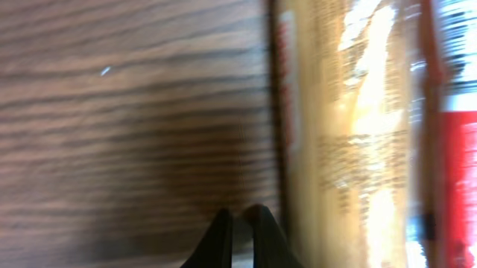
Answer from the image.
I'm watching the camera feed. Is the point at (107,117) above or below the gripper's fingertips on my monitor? above
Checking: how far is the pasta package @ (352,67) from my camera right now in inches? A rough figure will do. 3 inches
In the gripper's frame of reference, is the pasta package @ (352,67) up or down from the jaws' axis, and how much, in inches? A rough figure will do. up 2 inches
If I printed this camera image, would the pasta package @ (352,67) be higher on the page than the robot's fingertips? yes
